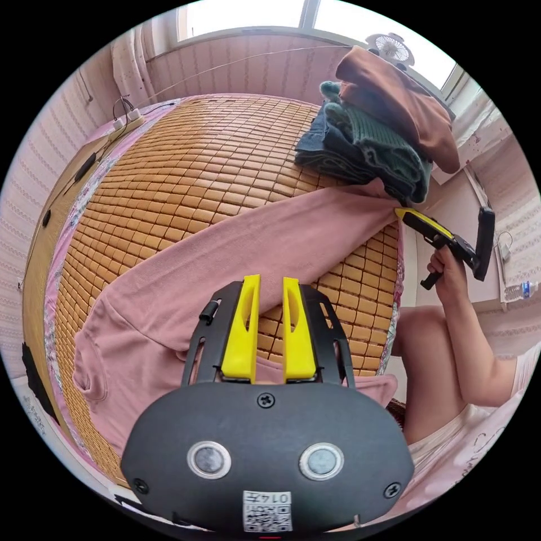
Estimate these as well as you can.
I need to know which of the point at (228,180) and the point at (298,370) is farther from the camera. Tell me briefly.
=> Farther: the point at (228,180)
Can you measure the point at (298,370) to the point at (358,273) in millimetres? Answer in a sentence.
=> That's roughly 227 millimeters.
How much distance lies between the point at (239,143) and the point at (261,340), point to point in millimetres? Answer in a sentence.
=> They're about 406 millimeters apart.
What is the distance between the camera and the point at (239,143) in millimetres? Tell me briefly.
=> Approximately 287 millimeters.
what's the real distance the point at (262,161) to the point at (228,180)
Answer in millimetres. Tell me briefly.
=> Around 85 millimeters, point to point.
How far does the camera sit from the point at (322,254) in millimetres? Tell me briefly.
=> About 239 millimeters.
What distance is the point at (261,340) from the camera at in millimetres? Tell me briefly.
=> About 208 millimeters.
